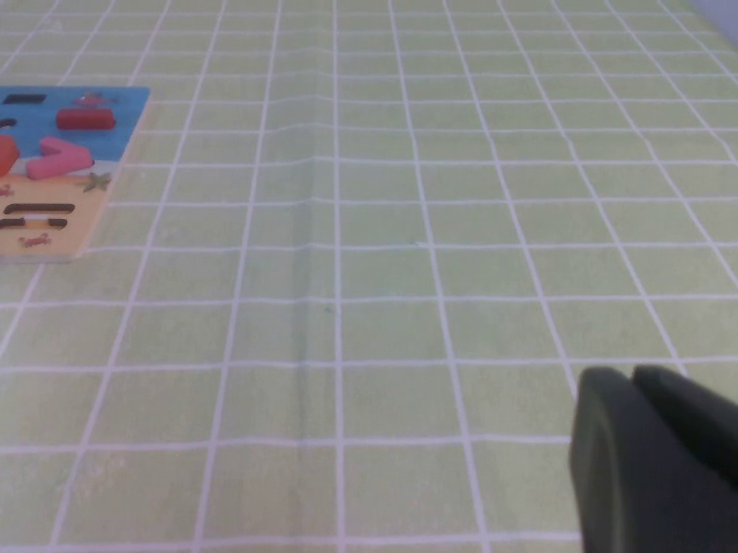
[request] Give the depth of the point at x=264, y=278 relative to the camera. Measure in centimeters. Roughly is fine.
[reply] ~35 centimeters
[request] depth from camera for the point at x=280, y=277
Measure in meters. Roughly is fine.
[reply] ~0.35 meters
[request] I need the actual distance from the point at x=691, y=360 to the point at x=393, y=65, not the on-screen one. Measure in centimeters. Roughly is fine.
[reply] ~32 centimeters
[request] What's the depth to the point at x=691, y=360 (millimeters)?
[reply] ~300 millimeters
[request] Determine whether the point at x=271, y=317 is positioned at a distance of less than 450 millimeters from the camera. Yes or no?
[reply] Yes
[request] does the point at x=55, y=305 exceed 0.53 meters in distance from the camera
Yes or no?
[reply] No
